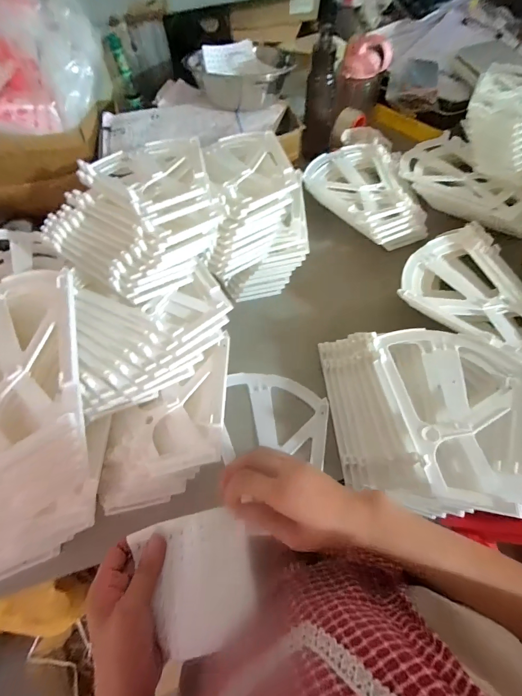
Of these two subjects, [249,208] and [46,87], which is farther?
[46,87]

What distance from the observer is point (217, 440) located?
0.427 metres

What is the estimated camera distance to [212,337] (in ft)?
1.570

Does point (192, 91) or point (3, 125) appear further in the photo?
point (192, 91)

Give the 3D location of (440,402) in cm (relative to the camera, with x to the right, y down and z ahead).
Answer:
(25.9, 7.9, 46.3)

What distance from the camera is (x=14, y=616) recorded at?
773 mm

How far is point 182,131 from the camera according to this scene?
2.295 ft

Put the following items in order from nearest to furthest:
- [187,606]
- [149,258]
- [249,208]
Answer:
[187,606], [149,258], [249,208]

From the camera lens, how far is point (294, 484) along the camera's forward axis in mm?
311

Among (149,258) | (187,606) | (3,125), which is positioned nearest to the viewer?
(187,606)

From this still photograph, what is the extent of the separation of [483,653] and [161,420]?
1.341 feet

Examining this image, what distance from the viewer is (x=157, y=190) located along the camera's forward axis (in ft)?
1.699

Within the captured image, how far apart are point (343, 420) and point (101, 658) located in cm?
39.0

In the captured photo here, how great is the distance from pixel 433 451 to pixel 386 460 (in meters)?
0.062

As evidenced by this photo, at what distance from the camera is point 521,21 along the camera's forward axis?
0.914 meters

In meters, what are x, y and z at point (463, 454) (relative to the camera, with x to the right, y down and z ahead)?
(0.269, 0.141, 0.425)

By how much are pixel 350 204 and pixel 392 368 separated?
34.6 centimetres

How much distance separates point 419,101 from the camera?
0.785 m

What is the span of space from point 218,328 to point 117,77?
0.721 m

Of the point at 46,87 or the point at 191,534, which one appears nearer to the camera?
the point at 191,534

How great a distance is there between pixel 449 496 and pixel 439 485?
15 millimetres

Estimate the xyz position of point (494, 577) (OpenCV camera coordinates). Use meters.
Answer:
(0.211, 0.207, 0.290)

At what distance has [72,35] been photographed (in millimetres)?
635
